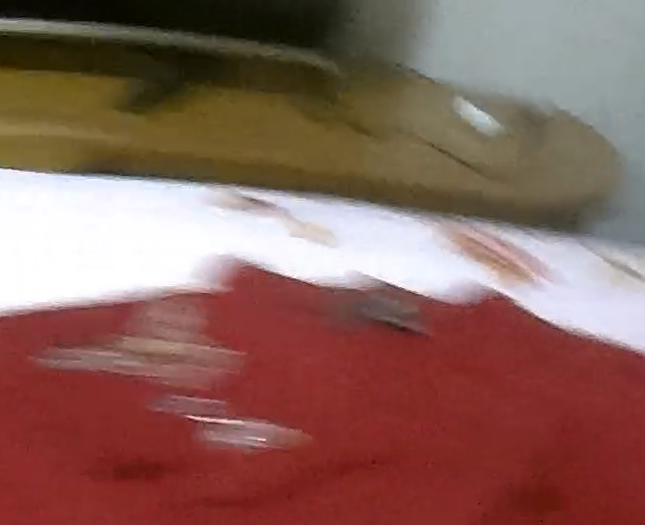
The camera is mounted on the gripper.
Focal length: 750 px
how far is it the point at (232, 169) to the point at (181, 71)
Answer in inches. 7.4 inches.
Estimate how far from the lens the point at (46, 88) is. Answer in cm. 77.5 centimeters.
